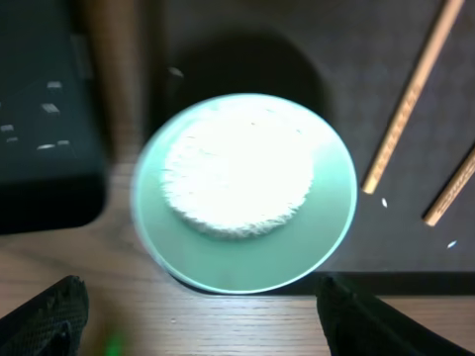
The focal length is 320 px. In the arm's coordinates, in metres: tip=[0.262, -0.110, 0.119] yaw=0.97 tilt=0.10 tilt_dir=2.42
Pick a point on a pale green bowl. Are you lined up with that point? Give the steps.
Pale green bowl: at (246, 266)
Where the gripper would land: (196, 168)
Gap right in the image ≈ 0.034 m
Gap up in the image ≈ -0.063 m
Image right, in the arm's axes = (cos(yaw), sin(yaw)) = (cos(0.97), sin(0.97)) = (0.565, 0.825)
Image up, in the arm's axes = (-sin(yaw), cos(yaw)) = (-0.825, 0.565)
Move = gap right × image right + gap up × image up = 0.034 × (0.565, 0.825) + (-0.063) × (-0.825, 0.565) = (0.071, -0.008) m
New position = tip + move = (0.262, -0.110) + (0.071, -0.008) = (0.333, -0.118) m
Length of the move = √(0.071² + (-0.008)²) = 0.071 m
Lined up (within 0.02 m)? 0.071 ≥ 0.02, so no
